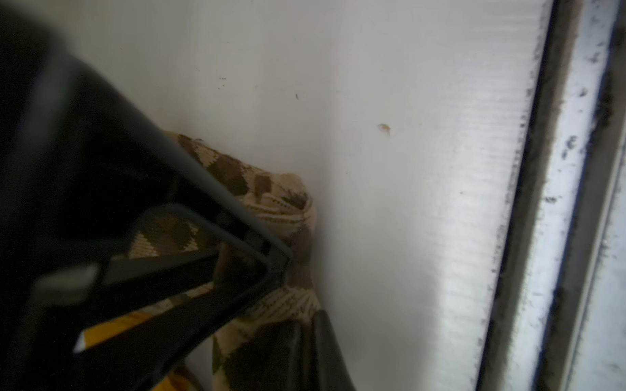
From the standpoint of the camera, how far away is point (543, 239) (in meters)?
0.084

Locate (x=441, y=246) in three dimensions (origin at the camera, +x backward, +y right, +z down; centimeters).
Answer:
(-9.5, 5.3, 2.0)

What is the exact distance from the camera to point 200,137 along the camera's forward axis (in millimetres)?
127

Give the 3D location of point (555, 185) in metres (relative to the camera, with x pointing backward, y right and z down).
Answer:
(-0.082, 0.085, -0.003)

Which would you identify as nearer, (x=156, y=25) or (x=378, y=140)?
(x=378, y=140)

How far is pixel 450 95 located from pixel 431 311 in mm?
83

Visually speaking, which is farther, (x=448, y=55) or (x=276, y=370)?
(x=448, y=55)

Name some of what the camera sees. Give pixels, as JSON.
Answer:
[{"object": "argyle sock", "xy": [282, 201]}]

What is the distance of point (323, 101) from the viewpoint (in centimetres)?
10.5

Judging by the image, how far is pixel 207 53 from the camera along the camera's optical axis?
0.397ft

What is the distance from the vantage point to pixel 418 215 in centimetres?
9.7

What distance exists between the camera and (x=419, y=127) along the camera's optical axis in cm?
9.4

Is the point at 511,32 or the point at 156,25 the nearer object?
the point at 511,32

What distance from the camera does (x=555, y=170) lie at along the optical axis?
0.081m

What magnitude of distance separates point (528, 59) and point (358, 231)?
0.086m

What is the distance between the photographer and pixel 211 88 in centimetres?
12.2

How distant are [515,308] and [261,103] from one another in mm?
135

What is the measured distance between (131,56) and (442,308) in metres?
0.213
